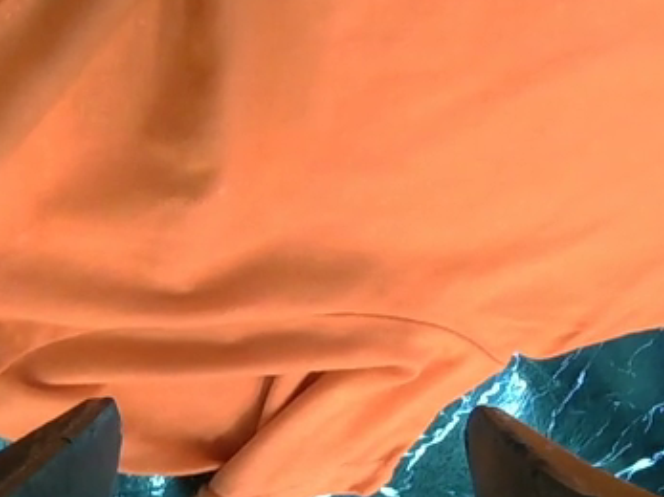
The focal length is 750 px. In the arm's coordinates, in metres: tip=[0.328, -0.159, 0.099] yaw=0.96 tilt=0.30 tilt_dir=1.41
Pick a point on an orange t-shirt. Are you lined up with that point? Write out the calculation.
Orange t-shirt: at (243, 148)
Where the gripper would land: (218, 200)
Offset right in the picture ≈ 0.008 m
Offset up in the picture ≈ 0.015 m
Picture right, in the arm's axes = (cos(yaw), sin(yaw)) = (cos(0.96), sin(0.96)) = (0.574, 0.819)
Picture up, in the arm's axes = (-sin(yaw), cos(yaw)) = (-0.819, 0.574)
Move = offset right × picture right + offset up × picture up = 0.008 × (0.574, 0.819) + 0.015 × (-0.819, 0.574) = (-0.008, 0.015) m
New position = tip + move = (0.328, -0.159) + (-0.008, 0.015) = (0.320, -0.144) m
Distance to move = √((-0.008)² + 0.015²) = 0.017 m
Lined up (within 0.02 m)? 0.017 < 0.02, so yes
